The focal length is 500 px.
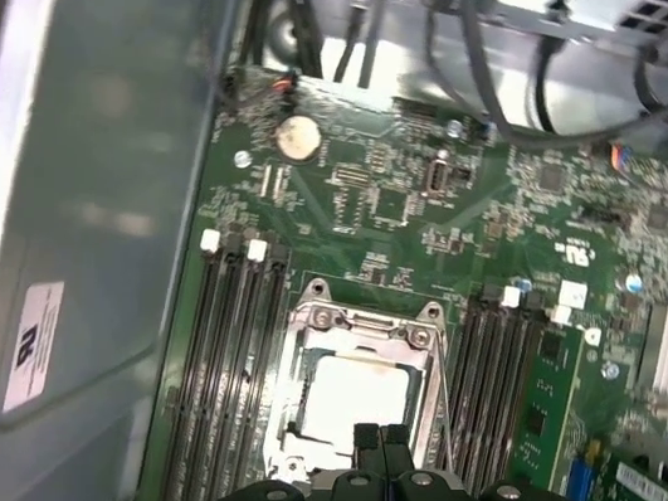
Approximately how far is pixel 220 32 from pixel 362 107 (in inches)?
2.81

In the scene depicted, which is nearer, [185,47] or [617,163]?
[185,47]

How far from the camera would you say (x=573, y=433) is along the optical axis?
23.8cm

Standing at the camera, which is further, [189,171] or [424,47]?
[424,47]

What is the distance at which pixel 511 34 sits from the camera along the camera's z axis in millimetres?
251

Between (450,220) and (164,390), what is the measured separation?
0.510ft

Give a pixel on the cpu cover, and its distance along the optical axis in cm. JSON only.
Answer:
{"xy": [369, 316], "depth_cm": 23.0}

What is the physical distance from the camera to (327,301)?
9.16 inches

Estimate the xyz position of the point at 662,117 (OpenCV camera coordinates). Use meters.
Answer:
(0.151, -0.061, 0.222)

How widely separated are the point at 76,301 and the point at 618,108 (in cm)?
26.0

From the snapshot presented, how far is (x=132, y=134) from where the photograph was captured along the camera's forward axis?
0.156m

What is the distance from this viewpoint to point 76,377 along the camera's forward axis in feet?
0.497

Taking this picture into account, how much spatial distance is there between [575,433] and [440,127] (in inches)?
6.40

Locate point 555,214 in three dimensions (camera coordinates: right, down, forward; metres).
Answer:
(0.107, -0.017, 0.238)

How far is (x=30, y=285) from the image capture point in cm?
11.7

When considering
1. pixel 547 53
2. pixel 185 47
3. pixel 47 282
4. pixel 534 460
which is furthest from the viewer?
pixel 547 53

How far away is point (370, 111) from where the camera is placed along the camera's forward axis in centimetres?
23.6

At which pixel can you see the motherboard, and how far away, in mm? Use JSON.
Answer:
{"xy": [369, 198], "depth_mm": 236}

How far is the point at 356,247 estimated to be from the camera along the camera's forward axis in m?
0.235

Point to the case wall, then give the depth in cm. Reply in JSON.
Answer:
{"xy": [106, 134], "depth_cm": 13.9}
